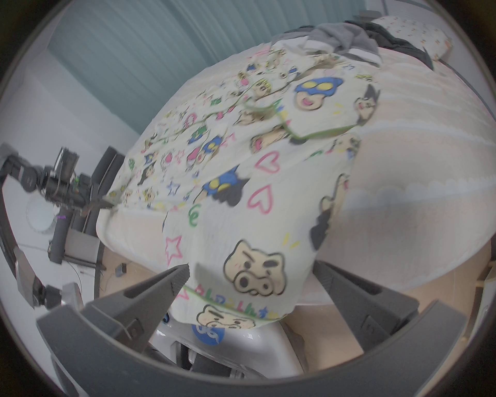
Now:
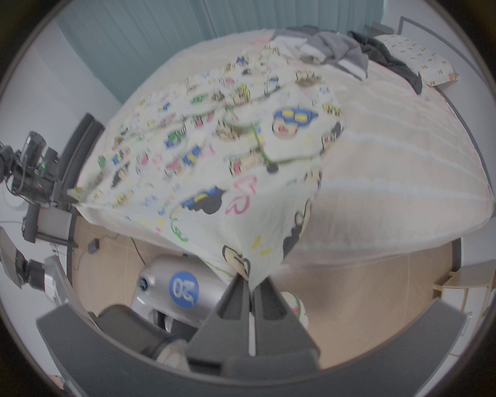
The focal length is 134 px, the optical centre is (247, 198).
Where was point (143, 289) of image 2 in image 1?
[165, 321]
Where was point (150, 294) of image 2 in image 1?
[172, 326]
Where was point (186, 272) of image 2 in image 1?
hidden
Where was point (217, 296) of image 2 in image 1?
[246, 336]
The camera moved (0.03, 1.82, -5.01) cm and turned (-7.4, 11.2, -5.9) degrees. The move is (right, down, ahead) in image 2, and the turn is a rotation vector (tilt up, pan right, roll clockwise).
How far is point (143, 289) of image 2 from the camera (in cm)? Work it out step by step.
Same point in image 1: (165, 321)
Lens distortion: too large to triangulate
Depth ≈ 30.1 cm
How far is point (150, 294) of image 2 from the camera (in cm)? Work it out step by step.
Same point in image 1: (172, 326)
Lens distortion: too large to triangulate
Depth ≈ 29.8 cm
